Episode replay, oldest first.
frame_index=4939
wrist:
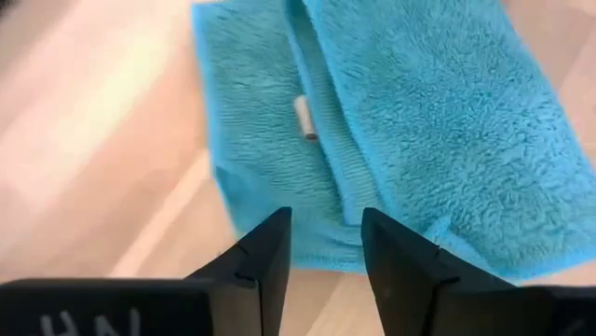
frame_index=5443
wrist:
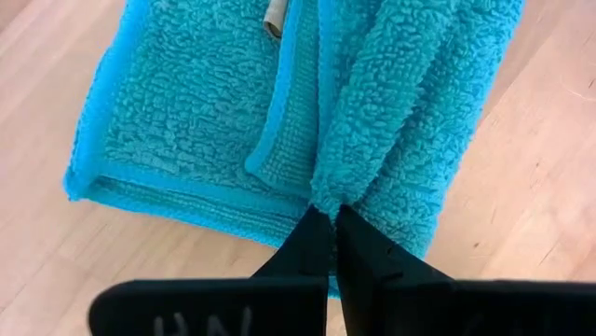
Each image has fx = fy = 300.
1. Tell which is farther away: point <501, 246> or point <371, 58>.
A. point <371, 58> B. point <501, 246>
B.
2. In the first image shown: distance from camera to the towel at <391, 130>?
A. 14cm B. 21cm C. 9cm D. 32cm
A.
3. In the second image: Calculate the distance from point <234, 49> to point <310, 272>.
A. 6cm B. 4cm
A.
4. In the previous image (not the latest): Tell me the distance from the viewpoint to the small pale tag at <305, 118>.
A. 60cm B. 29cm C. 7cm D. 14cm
D.
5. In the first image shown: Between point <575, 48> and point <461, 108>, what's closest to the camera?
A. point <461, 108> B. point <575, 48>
A.
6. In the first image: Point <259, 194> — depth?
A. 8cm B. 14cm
B.
